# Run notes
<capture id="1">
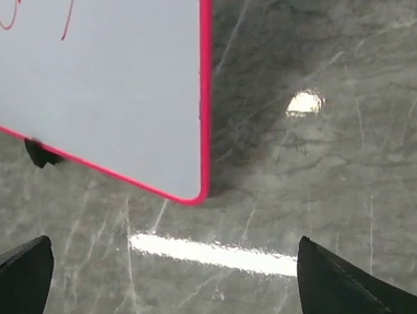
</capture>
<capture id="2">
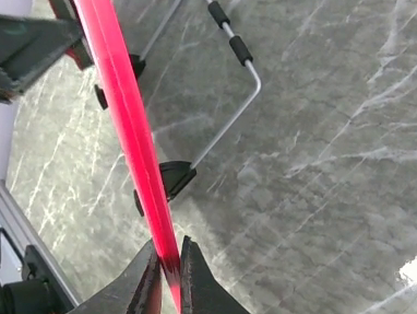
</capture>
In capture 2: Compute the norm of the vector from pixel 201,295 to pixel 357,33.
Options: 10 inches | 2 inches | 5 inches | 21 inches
10 inches
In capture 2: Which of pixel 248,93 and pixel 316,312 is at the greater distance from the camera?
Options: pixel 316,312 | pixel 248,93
pixel 248,93
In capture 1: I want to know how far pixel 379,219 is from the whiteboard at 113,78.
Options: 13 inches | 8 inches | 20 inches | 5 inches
8 inches
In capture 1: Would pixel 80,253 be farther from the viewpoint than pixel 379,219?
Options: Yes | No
Yes
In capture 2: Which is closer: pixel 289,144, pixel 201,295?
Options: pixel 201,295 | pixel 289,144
pixel 201,295
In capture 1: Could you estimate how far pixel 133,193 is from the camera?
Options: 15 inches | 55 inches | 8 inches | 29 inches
15 inches
